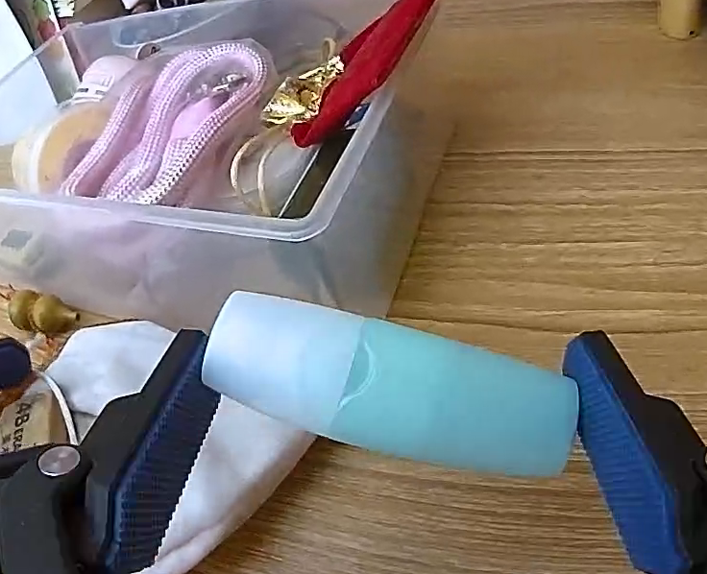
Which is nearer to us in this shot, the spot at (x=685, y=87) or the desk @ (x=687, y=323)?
the desk @ (x=687, y=323)

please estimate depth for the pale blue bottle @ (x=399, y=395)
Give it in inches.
about 4.1 in

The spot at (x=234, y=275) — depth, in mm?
about 176 mm

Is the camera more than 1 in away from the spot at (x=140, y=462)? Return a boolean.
true

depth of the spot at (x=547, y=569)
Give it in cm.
about 14.2 cm

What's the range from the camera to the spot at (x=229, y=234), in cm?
about 15.6 cm

